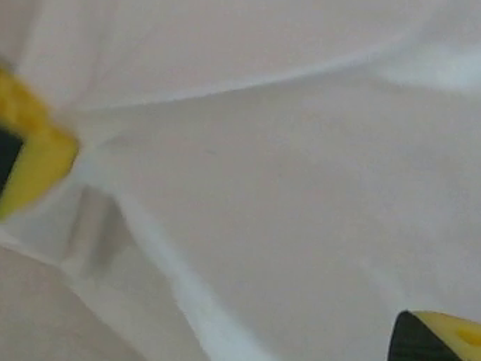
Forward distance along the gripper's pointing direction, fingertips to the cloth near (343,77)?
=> 20.5 centimetres
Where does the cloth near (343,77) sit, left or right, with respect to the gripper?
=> Right
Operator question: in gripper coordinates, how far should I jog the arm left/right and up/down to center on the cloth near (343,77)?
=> Right 8.2 centimetres, down 2.8 centimetres
